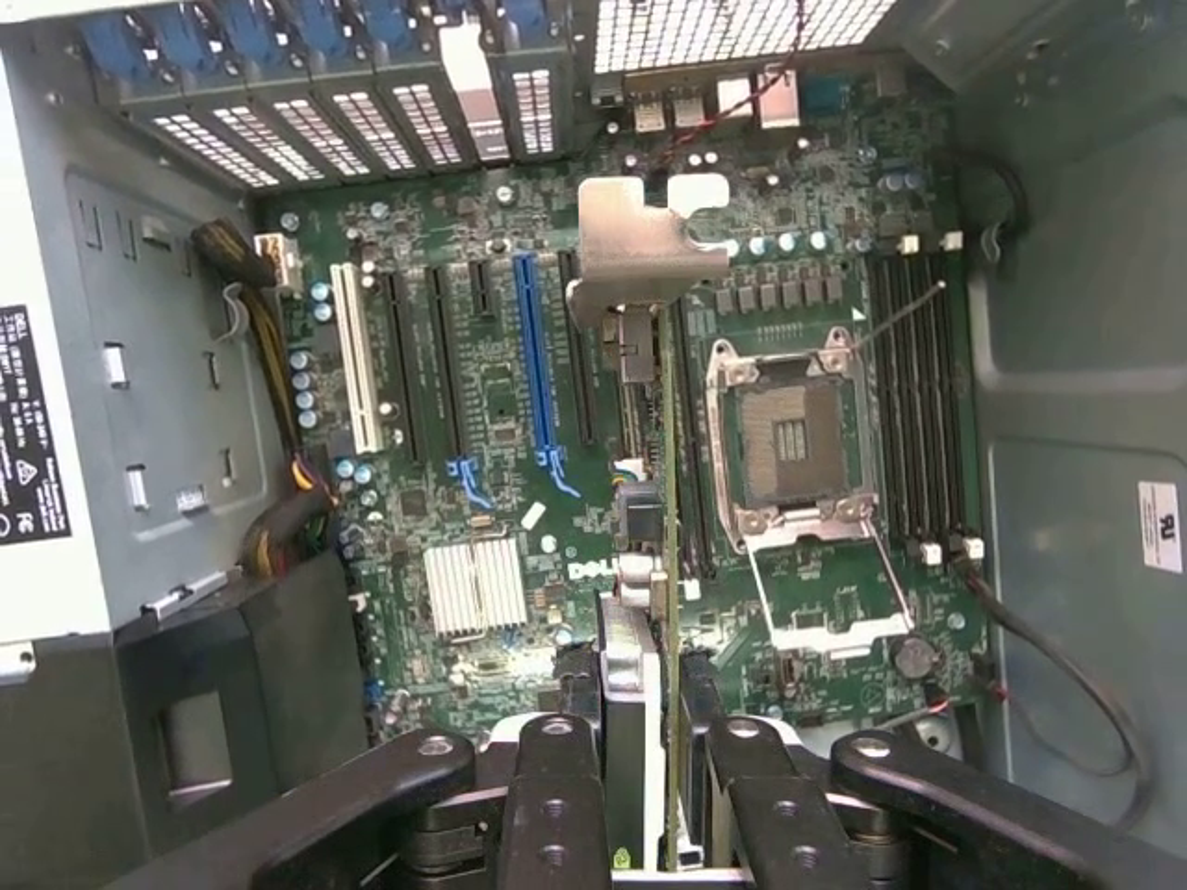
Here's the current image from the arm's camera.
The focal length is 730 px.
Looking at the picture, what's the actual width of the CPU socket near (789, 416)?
7.6cm
